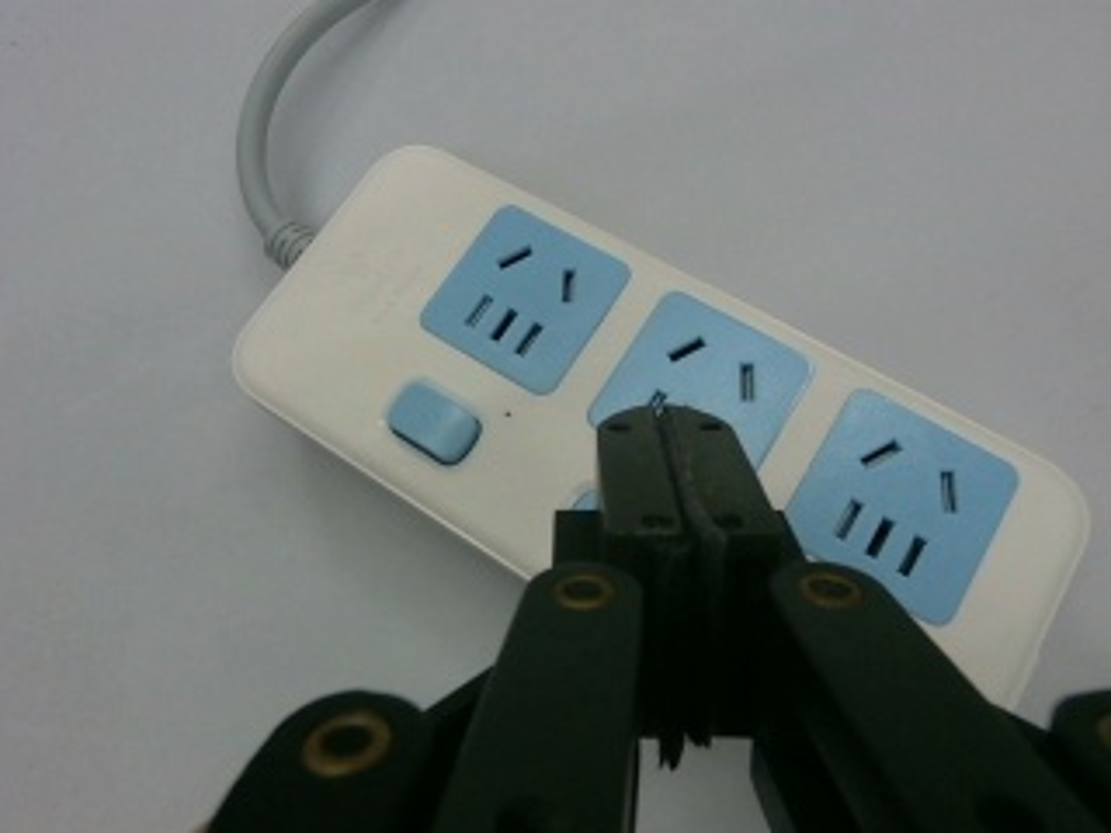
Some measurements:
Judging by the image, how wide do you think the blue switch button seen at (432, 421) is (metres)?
Approx. 0.012 m.
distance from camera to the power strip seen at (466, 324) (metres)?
Approx. 0.158 m.
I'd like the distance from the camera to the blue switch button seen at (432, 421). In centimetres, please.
Approx. 15.0 cm.
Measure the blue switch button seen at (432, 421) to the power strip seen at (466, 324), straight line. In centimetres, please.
Approx. 2.3 cm.
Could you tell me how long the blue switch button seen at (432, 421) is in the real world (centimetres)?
Approx. 1.9 cm.
